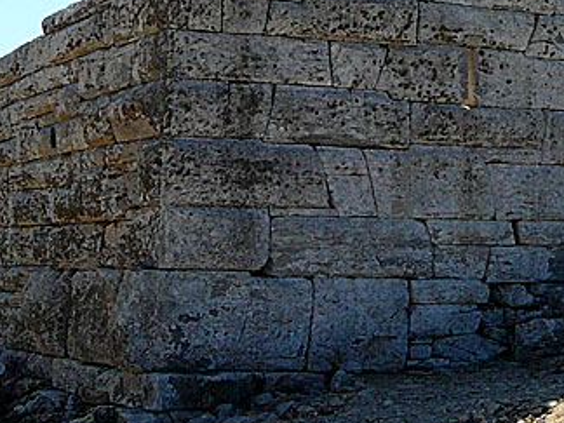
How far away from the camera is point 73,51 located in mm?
8658

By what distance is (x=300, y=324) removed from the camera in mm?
7695

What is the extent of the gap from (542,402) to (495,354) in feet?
4.43

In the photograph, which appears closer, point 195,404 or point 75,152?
point 195,404

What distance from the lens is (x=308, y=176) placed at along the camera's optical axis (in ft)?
25.5

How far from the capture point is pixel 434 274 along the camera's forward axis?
810 cm

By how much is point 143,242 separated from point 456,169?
2.25m

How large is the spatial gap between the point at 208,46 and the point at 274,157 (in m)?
0.83

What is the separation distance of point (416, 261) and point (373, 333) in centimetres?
58

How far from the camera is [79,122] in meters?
8.47

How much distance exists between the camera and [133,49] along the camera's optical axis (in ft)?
25.7

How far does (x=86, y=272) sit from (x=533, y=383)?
10.2ft

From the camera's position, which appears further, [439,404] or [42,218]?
[42,218]

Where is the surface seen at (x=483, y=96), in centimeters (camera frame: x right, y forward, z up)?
(143, 831, 82)

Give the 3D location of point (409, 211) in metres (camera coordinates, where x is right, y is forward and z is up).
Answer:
(0.88, 8.05, 0.00)

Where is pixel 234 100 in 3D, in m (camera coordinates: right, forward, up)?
(-0.31, 7.61, 0.72)

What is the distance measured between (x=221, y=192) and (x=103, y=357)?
53.5 inches

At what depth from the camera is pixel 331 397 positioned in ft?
24.1

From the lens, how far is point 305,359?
25.2 feet

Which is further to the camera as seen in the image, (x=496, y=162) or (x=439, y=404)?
(x=496, y=162)

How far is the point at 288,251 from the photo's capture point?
25.2ft
